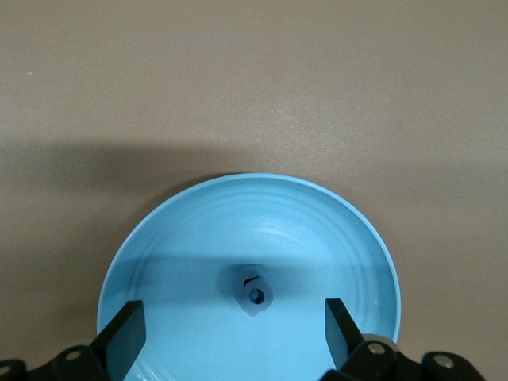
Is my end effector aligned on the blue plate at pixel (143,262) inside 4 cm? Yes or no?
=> no
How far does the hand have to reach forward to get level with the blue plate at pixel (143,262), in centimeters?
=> around 3.7 cm
